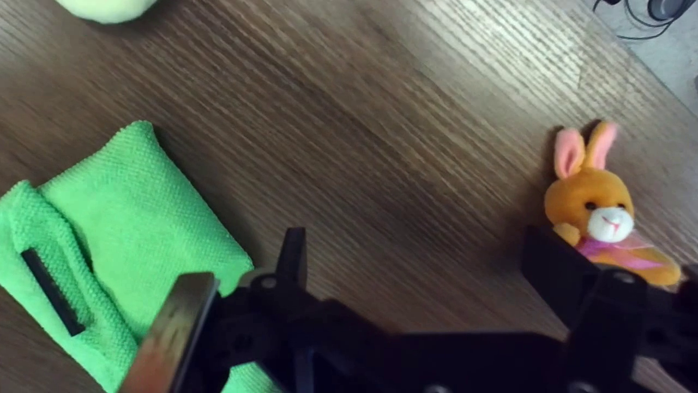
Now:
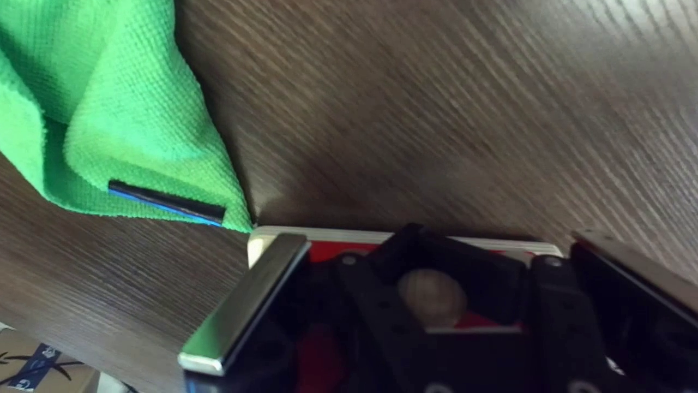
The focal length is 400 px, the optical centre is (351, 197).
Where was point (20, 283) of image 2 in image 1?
out of view
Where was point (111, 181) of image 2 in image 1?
out of view
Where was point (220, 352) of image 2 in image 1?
on the gripper
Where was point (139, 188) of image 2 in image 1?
out of view
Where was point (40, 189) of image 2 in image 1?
out of view
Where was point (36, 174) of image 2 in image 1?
out of view
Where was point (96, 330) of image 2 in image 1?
out of view
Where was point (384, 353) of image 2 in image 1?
on the gripper
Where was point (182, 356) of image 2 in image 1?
on the gripper
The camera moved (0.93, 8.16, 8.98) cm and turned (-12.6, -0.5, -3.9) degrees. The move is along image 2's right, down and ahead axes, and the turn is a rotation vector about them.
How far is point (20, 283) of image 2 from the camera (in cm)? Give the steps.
In image 1: out of view, so can't triangulate
Depth by eye ≈ 22.0 cm
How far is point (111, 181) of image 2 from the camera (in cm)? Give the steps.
In image 1: out of view, so can't triangulate
Depth by eye ≈ 16.8 cm
